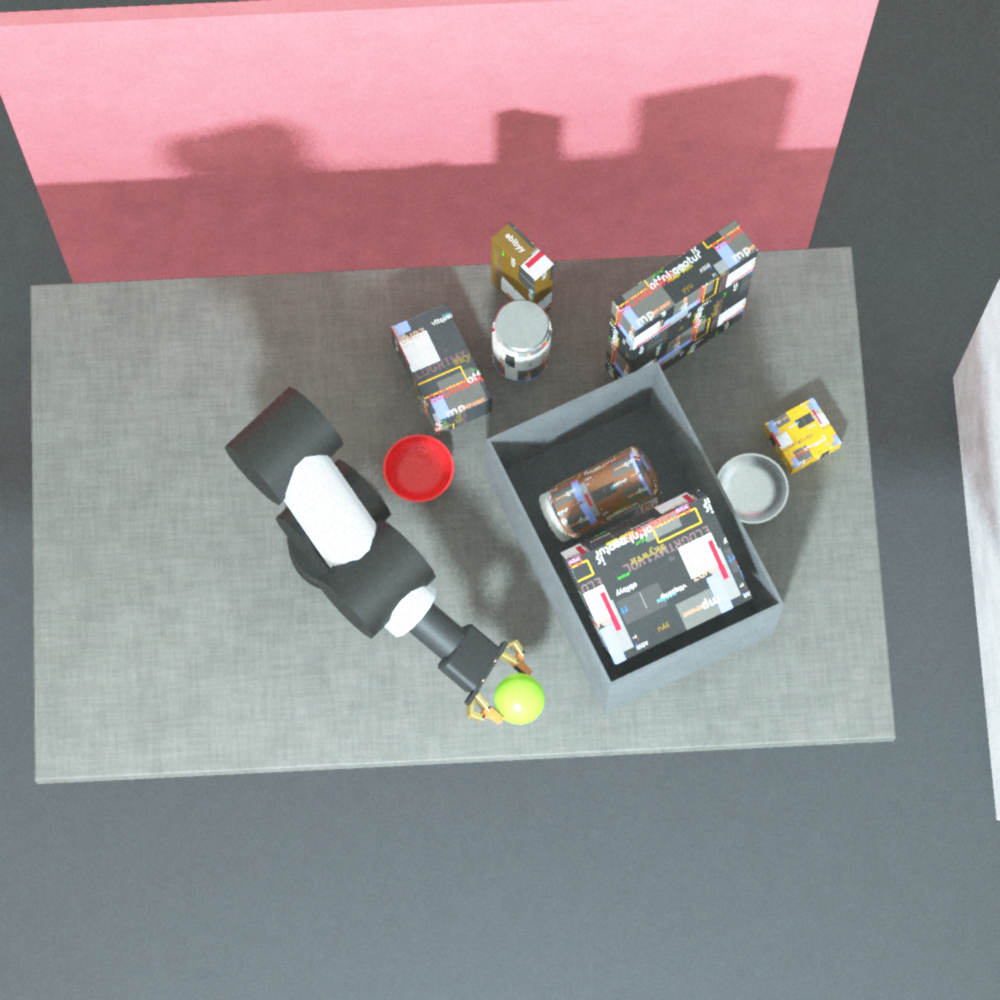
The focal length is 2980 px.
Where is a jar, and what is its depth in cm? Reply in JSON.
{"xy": [521, 340], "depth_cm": 411.9}
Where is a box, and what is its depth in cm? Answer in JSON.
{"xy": [441, 369], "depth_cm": 418.1}
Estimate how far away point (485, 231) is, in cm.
474.3
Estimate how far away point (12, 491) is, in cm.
488.8
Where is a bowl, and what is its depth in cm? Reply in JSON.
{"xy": [418, 468], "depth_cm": 420.1}
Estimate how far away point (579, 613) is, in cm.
414.4
